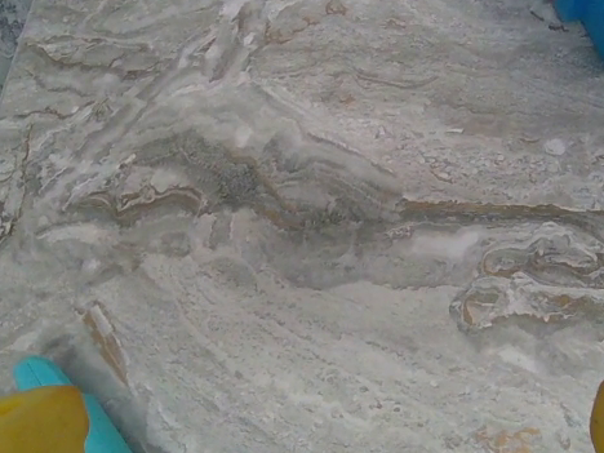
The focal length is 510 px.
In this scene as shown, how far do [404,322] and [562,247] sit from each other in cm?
8.7

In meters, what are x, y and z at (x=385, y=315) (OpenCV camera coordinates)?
(0.041, 0.044, 0.250)

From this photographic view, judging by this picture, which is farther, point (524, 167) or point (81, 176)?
point (81, 176)

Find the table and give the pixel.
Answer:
(336, 235)

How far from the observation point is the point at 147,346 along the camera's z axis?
0.886 feet

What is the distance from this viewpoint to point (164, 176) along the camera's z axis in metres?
0.309

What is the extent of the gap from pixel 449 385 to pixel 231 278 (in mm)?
123

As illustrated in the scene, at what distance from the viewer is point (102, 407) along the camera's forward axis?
262 mm

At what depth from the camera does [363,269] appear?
26.1cm

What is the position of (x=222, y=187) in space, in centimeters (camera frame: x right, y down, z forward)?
(-4.6, -2.3, 29.8)

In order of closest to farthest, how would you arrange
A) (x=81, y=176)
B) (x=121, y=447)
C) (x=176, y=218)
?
(x=121, y=447), (x=176, y=218), (x=81, y=176)

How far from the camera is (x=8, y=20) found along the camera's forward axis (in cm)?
44.6

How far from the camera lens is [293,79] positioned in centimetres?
31.7

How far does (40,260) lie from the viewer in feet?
0.999

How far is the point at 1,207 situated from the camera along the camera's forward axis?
0.326 metres

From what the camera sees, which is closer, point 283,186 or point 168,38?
point 283,186

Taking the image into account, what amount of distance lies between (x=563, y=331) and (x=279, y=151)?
0.584ft

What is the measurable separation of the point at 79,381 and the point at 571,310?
0.820 ft
